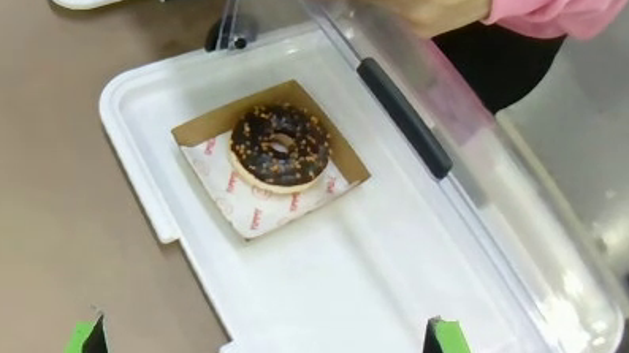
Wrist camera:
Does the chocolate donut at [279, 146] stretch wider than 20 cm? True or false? false
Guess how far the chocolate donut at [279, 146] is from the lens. Roughly 526 mm from the viewpoint.
